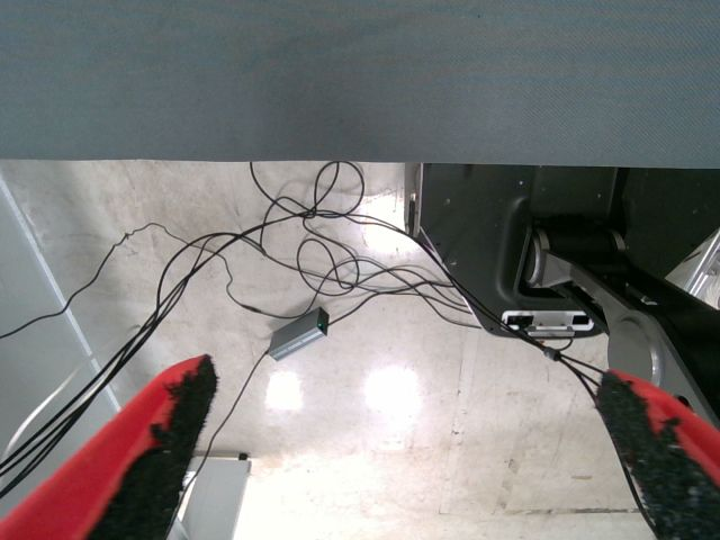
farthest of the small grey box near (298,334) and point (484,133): the small grey box near (298,334)
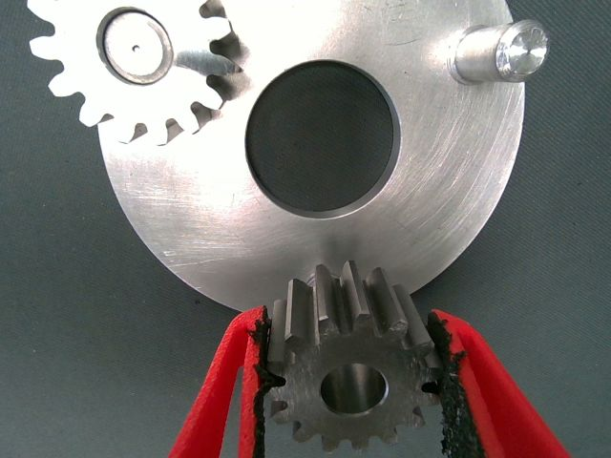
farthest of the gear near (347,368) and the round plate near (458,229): the round plate
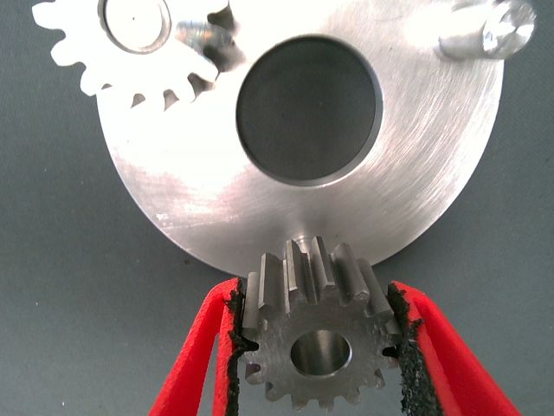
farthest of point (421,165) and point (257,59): point (421,165)
